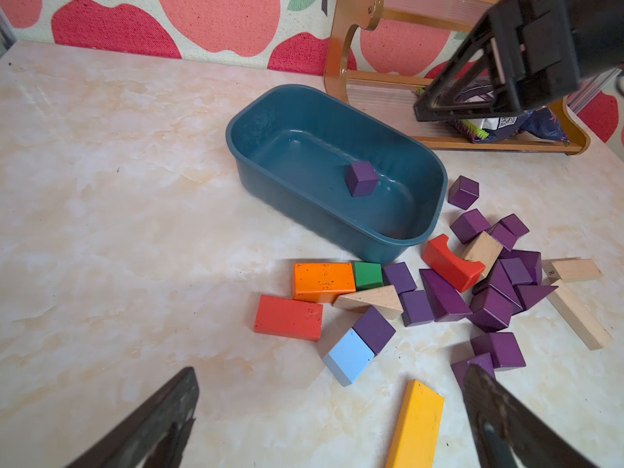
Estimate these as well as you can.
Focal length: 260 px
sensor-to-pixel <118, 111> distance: 0.36m
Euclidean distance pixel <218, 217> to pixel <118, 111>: 0.21m
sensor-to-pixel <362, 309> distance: 0.26m
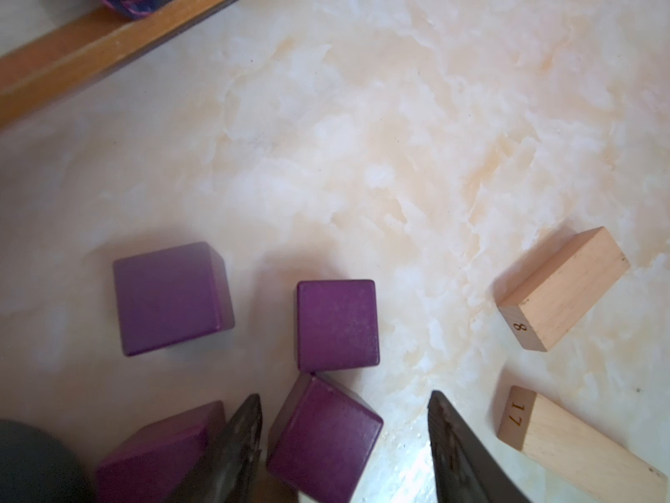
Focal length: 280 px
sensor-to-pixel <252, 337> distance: 0.12m
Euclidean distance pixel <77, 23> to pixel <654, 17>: 0.40m
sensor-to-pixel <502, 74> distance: 0.18m
